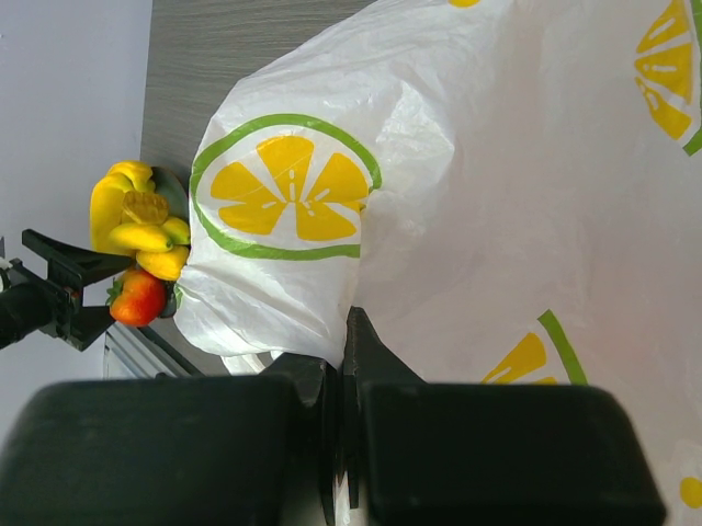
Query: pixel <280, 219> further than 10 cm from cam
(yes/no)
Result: Yes
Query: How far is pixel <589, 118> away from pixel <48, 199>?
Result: Looks like 73.4 cm.
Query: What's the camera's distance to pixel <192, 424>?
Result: Around 3.2 cm.
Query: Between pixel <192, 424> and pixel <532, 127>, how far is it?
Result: ~24.1 cm
